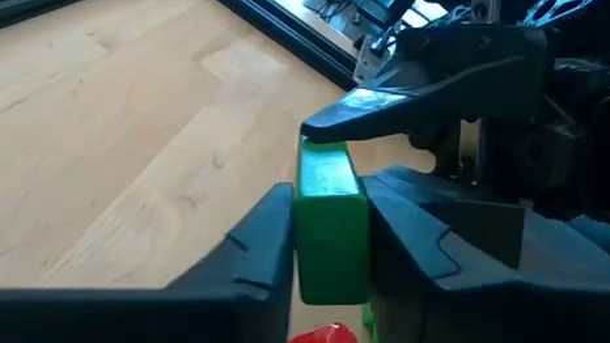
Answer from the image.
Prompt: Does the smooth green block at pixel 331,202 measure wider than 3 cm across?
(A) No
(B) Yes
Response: A

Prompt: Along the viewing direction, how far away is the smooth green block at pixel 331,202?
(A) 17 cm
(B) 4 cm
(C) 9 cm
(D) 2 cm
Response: C

